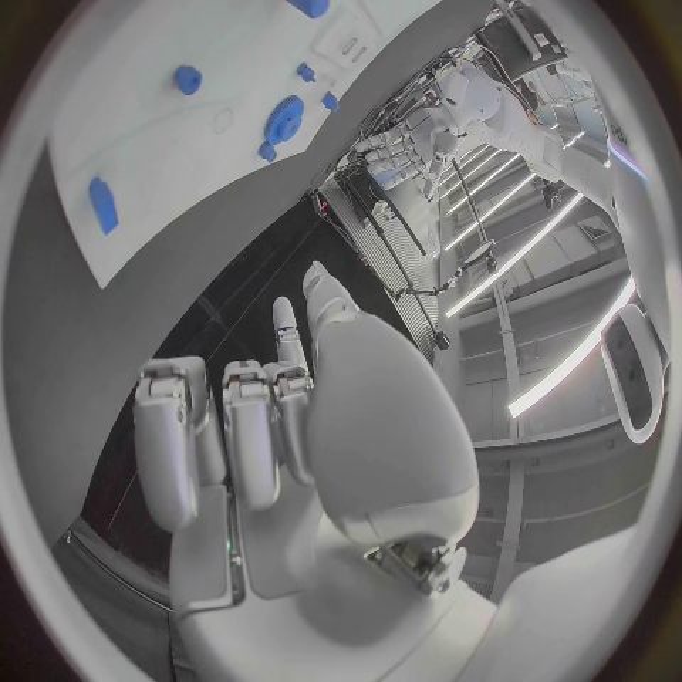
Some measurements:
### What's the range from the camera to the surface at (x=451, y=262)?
The depth is 3.378 meters.

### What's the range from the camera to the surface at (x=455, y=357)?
The depth is 2.576 meters.

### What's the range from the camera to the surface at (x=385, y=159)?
The depth is 0.312 meters.

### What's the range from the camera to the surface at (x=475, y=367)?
The depth is 2.595 meters.

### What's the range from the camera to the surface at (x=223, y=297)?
The depth is 0.697 meters.

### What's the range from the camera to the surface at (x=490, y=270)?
The depth is 1.058 meters.

